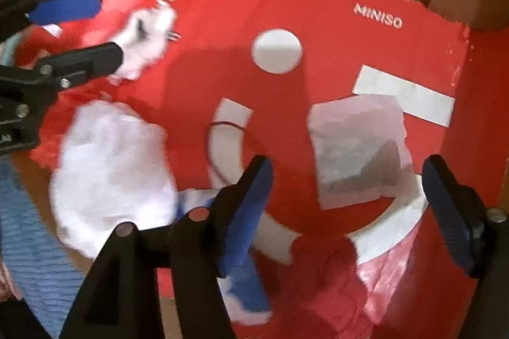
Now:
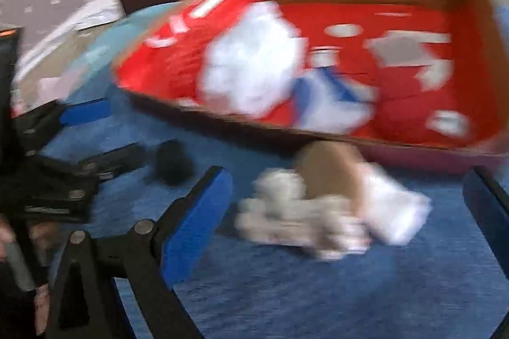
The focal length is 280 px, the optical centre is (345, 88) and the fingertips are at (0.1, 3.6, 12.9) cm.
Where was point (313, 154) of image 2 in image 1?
out of view
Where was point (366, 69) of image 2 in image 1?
[295, 179]
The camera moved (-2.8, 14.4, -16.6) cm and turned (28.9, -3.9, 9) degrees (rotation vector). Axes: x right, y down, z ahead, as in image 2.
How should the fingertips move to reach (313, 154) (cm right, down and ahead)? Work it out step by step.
Same point in image 1: out of view, so can't triangulate
Estimated depth ≈ 15.8 cm
Right of the camera = (x - centre x) · depth / focal length = (313 - 345) · 15.8 / 280 = -1.8 cm
Down from the camera = (y - centre y) · depth / focal length = (154 - 88) · 15.8 / 280 = 3.7 cm
Offset = (right, down, depth) - fingertips = (-1.8, 3.7, 15.8) - (0.1, 3.6, 12.9) = (-1.9, 0.1, 2.9) cm
If I closed now, would that point be between the fingertips? no
